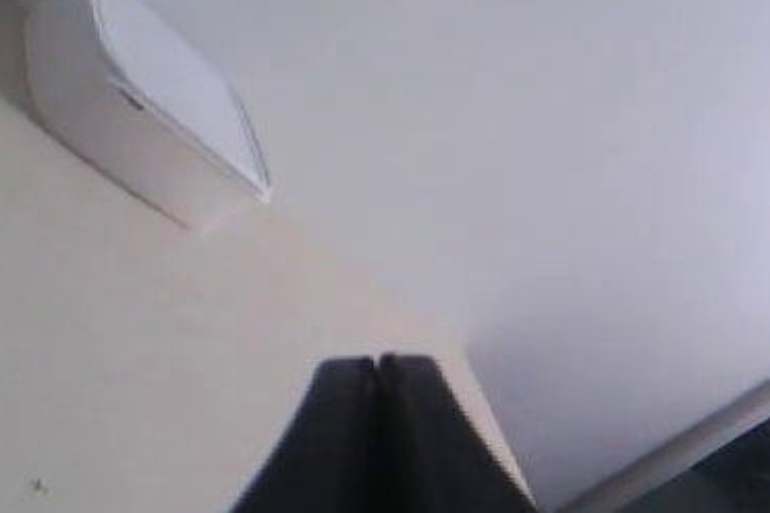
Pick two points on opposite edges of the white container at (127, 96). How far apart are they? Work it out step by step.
Physical span: about 19.5 cm
Edge pixels: (34, 9), (245, 203)
Span in the image = sqrt((245 - 34)^2 + (203 - 9)^2) = 287 px
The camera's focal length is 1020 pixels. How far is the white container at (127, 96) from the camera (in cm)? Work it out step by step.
Distance from the camera = focal length * physical span / span in the image = 1020 * 19.5 / 287 = 69.3 cm
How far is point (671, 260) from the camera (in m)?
1.150
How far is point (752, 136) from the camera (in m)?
1.037
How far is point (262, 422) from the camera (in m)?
0.649
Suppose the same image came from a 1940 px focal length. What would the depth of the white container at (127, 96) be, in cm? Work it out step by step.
Distance from the camera = focal length * physical span / span in the image = 1940 * 19.5 / 287 = 131.8 cm
